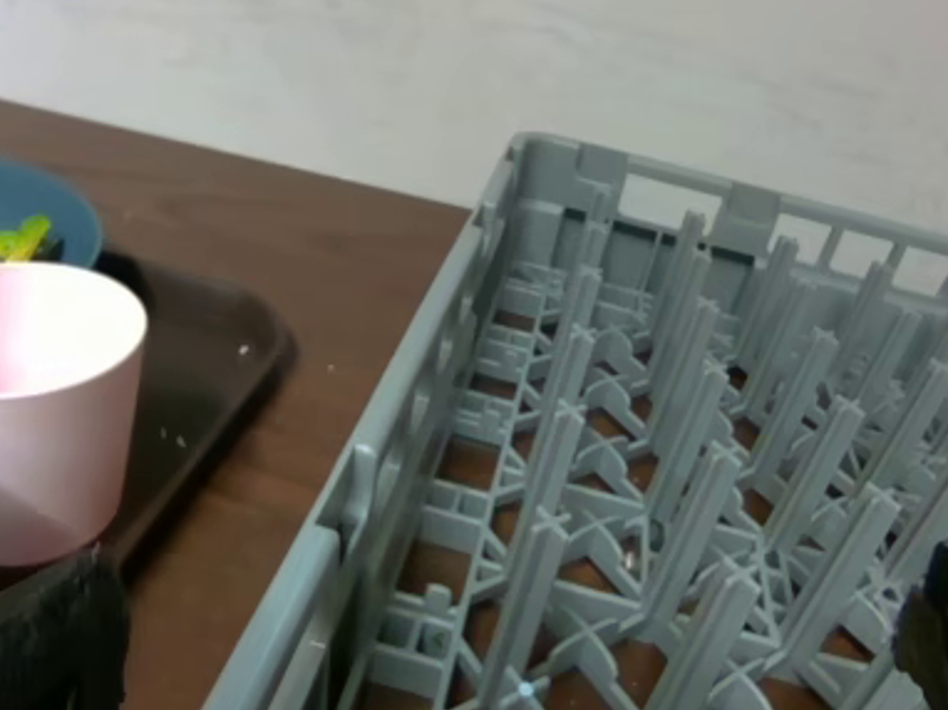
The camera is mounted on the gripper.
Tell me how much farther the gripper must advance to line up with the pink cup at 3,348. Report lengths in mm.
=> 178 millimetres
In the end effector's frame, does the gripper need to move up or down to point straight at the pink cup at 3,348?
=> down
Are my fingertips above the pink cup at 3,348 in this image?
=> no
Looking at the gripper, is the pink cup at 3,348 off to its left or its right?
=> left
